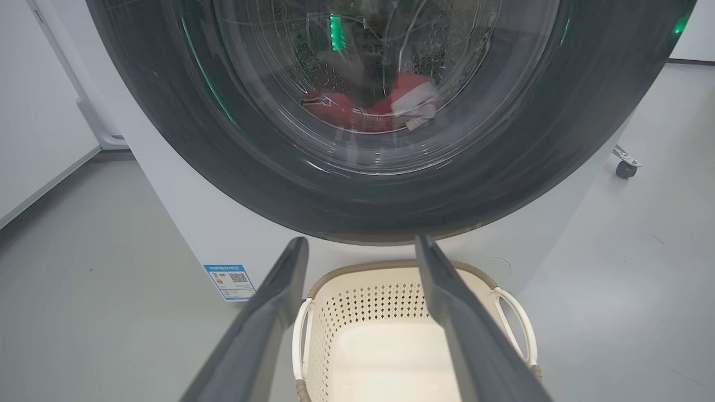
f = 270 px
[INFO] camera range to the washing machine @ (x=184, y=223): 36.5 cm.
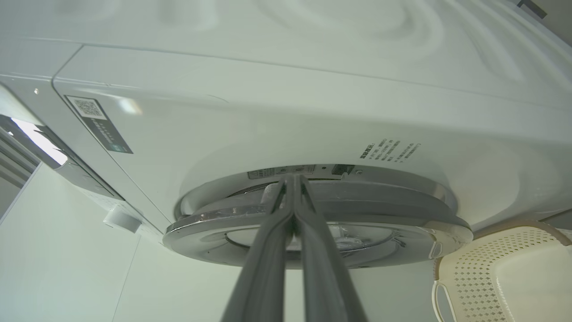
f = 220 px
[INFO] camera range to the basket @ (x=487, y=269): 41.0 cm.
